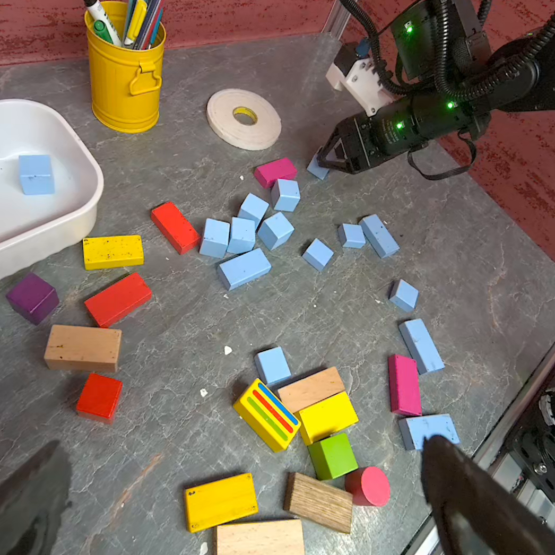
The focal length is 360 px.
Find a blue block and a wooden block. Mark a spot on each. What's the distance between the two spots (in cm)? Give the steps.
Blue block: at (244, 267), depth ~ 42.2 cm
Wooden block: at (269, 539), depth ~ 29.6 cm
Offset across the image ~ 20.7 cm
Depth offset = 42.2 - 29.6 = 12.6 cm
Distance = sqrt(offset across the image**2 + depth offset**2) = sqrt(20.7**2 + 12.6**2) = 24.2 cm
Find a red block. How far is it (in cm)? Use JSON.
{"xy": [128, 294], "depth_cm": 36.6}
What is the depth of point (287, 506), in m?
0.317
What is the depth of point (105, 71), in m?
0.429
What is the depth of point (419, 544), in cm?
34.0
